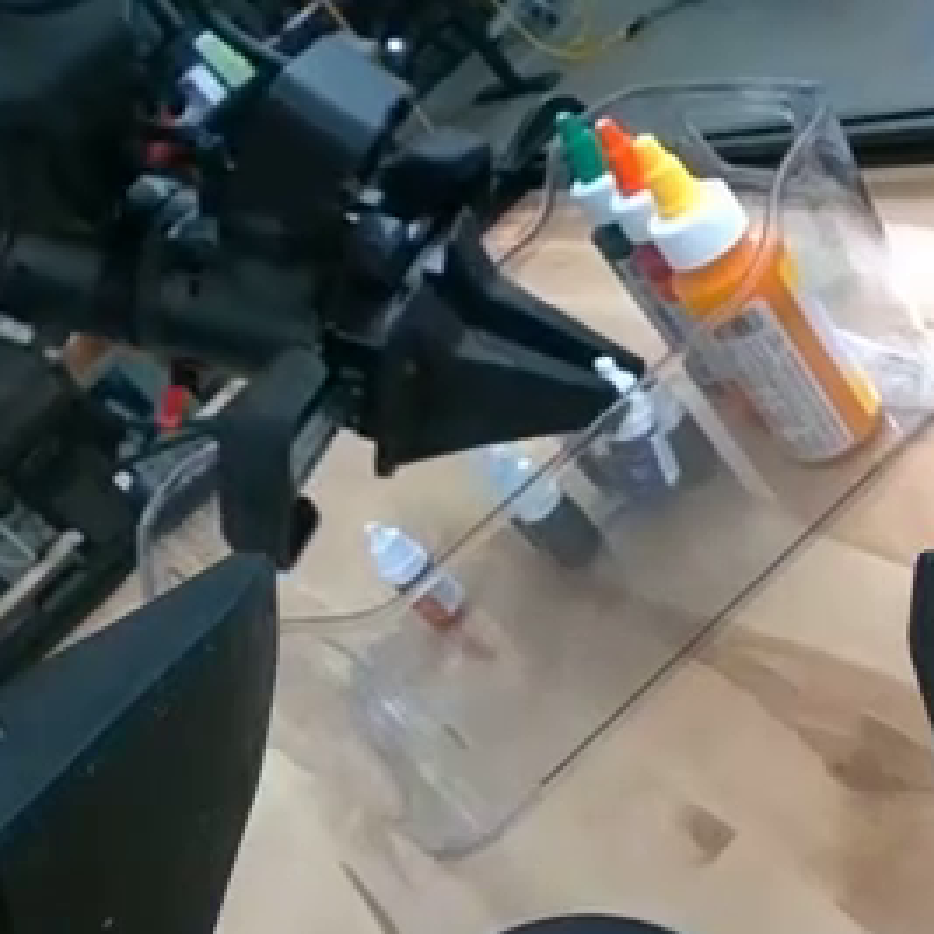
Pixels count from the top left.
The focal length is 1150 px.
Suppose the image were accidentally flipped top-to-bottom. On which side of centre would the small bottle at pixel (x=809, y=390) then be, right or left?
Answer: right
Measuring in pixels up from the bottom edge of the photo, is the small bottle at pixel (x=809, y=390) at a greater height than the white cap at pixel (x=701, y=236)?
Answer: no
